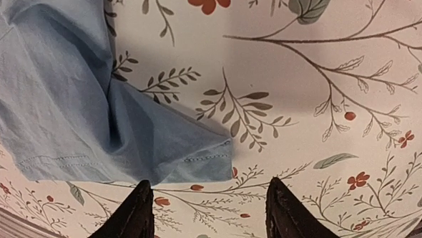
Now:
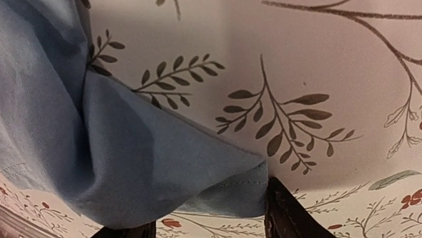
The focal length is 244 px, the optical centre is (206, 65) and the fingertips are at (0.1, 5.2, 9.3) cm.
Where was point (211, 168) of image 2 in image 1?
[192, 144]
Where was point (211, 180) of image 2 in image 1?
[192, 153]
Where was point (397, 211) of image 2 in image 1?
[346, 192]
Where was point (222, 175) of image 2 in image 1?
[199, 150]
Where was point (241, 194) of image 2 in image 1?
[214, 165]
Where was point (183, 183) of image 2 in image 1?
[175, 153]
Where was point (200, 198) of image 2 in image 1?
[186, 170]
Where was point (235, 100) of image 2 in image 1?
[207, 96]
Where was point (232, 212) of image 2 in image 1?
[208, 178]
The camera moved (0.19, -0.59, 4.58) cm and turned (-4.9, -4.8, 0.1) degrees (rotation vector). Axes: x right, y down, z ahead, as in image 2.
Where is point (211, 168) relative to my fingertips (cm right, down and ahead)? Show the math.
Match in image 1: (192, 144)
Lens distortion: small
Corrected for the turn = (192, 144) rotated by (4.9, 4.8, -0.1) degrees = (213, 121)
Disparity in y = 121 - 168 = -47 px
Pixels from centre = 121 - 65 = 56 px
Depth = (focal length * move down - pixels from centre * move ahead) / disparity = (244 * (-0.59) - 56 * 4.58) / (-47) = (-143.96 - 256.48) / (-47) = -400.44 / (-47) = 8.5 cm
Right of the camera ~ 0.2 cm
Down from the camera ~ 3.8 cm
From the fingertips = (right, down, depth) - fingertips = (0.2, 3.8, 8.5) - (0.1, 5.2, 9.3) = (0.1, -1.4, -0.8) cm
If I closed now, would that point be between the fingertips? maybe
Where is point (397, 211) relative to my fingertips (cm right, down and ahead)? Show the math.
Match in image 1: (346, 192)
Lens distortion: too large to triangulate
Estimated depth ~ 9.6 cm
Right of the camera ~ 11.4 cm
Down from the camera ~ 8.8 cm
From the fingertips = (right, down, depth) - fingertips = (11.4, 8.8, 9.6) - (0.1, 5.2, 9.3) = (11.3, 3.6, 0.3) cm
If I closed now, would that point be between the fingertips? no
